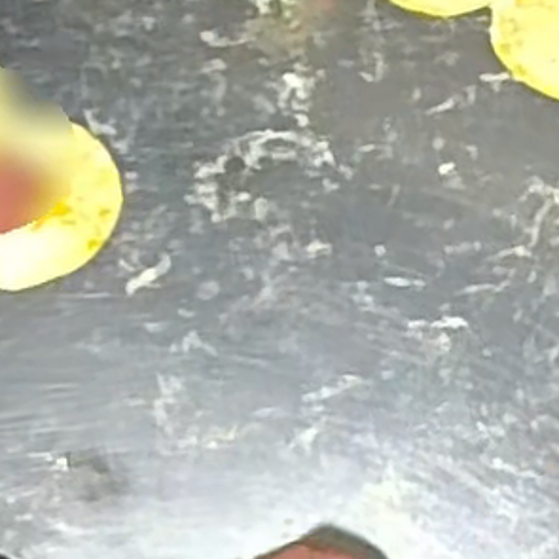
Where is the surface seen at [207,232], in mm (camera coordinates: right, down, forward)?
(-32, -21, 541)

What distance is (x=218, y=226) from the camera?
543 mm

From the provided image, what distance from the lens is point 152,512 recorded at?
1.651ft

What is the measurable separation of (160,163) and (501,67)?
0.553ft

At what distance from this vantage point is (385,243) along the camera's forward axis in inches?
21.11

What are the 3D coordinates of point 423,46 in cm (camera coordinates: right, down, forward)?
(6.9, -11.2, 56.9)

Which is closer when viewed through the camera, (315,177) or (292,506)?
(292,506)

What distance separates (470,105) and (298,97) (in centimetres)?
8.2

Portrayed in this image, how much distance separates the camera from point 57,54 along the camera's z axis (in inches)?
22.66

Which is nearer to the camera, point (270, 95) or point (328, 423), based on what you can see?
point (328, 423)

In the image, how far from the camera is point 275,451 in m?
0.51

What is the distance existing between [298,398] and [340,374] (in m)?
0.02

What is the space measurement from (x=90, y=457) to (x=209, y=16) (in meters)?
0.22

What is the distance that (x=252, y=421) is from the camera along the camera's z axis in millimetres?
512

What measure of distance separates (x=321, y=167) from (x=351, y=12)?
0.09m

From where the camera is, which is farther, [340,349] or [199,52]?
[199,52]

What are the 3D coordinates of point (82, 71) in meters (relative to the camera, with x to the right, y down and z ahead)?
(-0.094, -0.100, 0.573)

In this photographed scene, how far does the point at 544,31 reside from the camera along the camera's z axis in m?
0.57

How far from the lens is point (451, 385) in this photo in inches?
20.15

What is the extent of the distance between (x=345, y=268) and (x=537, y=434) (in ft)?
0.36

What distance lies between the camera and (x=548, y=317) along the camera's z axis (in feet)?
1.70
